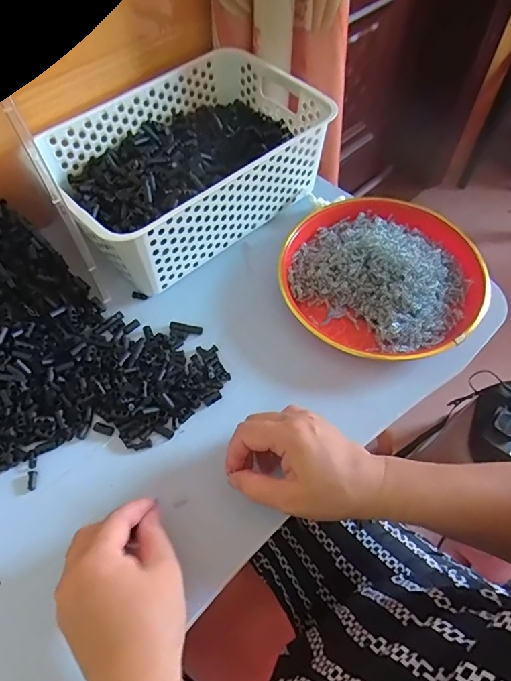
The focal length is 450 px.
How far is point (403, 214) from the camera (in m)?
0.467
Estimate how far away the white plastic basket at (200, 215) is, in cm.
52.6
